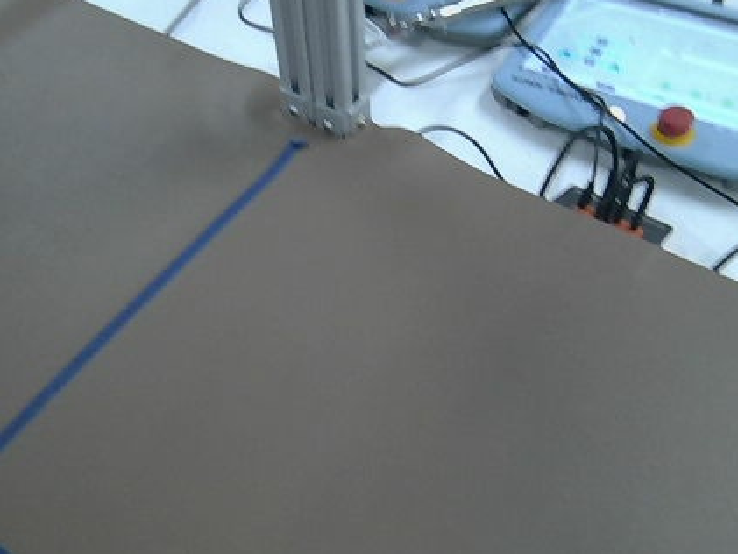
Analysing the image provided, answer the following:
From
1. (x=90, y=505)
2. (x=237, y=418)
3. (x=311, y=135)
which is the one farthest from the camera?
(x=311, y=135)

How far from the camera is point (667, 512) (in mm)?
436

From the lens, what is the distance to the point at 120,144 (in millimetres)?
639

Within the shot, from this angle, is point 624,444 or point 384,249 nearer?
point 624,444

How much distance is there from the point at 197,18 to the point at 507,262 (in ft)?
1.80

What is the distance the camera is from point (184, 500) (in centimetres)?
44.8

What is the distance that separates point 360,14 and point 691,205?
0.34 metres

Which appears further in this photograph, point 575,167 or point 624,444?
point 575,167

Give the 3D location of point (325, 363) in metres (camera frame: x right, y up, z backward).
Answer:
(-0.027, -0.054, -0.503)

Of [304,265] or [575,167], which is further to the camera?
[575,167]

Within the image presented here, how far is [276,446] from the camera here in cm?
46.8

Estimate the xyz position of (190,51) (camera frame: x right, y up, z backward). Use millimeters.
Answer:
(-155, 195, -708)

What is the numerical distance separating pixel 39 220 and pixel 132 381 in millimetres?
169

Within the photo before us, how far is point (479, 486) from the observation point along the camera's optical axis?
17.68 inches

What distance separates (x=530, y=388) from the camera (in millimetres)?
488

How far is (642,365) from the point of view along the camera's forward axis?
49.6 centimetres

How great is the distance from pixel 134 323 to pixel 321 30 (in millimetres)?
236

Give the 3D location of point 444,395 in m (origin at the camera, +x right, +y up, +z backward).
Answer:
(0.045, -0.071, -0.487)

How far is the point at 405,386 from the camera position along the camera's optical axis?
49.1 centimetres

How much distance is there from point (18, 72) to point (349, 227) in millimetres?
347

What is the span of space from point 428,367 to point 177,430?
0.515 ft

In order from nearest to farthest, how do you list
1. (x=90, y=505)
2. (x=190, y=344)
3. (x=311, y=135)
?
(x=90, y=505)
(x=190, y=344)
(x=311, y=135)

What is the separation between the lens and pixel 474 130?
0.79m
